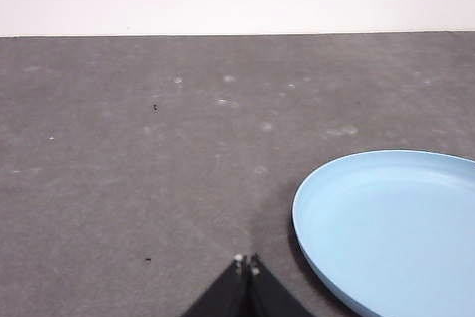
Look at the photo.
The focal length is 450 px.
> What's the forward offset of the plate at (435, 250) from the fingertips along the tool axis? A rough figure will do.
16cm
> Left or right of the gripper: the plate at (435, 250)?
right
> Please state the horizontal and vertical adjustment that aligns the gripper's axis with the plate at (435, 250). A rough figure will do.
right 13cm, then down 9cm
